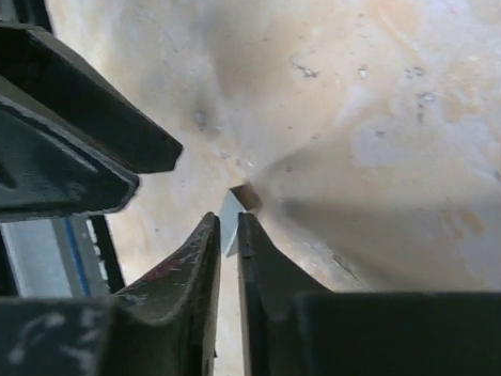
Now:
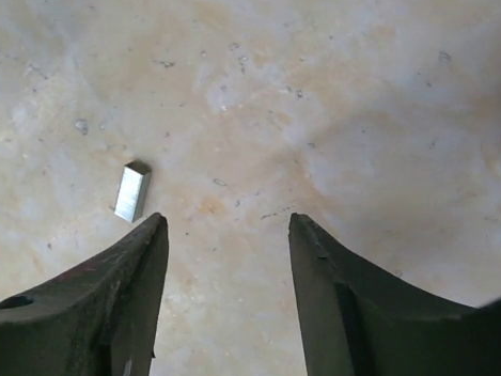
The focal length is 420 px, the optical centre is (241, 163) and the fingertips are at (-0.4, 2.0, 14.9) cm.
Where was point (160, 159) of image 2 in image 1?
[274, 196]
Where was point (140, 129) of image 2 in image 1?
[259, 149]
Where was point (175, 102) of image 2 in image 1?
[308, 129]
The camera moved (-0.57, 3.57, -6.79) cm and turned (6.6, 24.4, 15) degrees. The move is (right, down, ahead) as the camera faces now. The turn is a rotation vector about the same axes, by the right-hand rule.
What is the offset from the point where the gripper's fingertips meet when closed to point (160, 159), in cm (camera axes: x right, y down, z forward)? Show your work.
Match in image 1: (274, 196)
Lens distortion: small
With the camera's turn undone = (274, 196) rotated by (-6.6, -24.4, -15) degrees = (105, 263)
Parallax in y = 263 − 159 = 104 px
Pixels from centre = 263 − 163 = 100 px
Depth = (focal length × move down − pixels from centre × move ahead) / parallax = (420 × 3.57 − 100 × (-6.79)) / 104 = (1499.4 − (-679)) / 104 = 2178.4 / 104 = 20.9 cm
Right of the camera = (x − centre x) × depth / focal length = (160 − 241) × 20.9 / 420 = -4.0 cm
Down from the camera = (y − centre y) × depth / focal length = (159 − 163) × 20.9 / 420 = -0.2 cm
From the fingertips = (right, down, depth) − fingertips = (-4.0, -0.2, 20.9) − (-0.4, 2.0, 14.9) = (-3.6, -2.2, 6.0) cm
Would closing now pinch that exact spot? no
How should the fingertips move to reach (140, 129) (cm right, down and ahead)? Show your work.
Match in image 1: (259, 149)
Lens distortion: small
With the camera's turn undone = (259, 149) rotated by (-6.6, -24.4, -15) degrees = (76, 219)
Parallax in y = 219 − 129 = 90 px
Pixels from centre = 219 − 163 = 56 px
Depth = (focal length × move down − pixels from centre × move ahead) / parallax = (420 × 3.57 − 56 × (-6.79)) / 90 = (1499.4 − (-380.24)) / 90 = 1879.64 / 90 = 20.9 cm
Right of the camera = (x − centre x) × depth / focal length = (140 − 241) × 20.9 / 420 = -5.0 cm
Down from the camera = (y − centre y) × depth / focal length = (129 − 163) × 20.9 / 420 = -1.7 cm
From the fingertips = (right, down, depth) − fingertips = (-5.0, -1.7, 20.9) − (-0.4, 2.0, 14.9) = (-4.6, -3.7, 6.0) cm
Would closing now pinch that exact spot? no
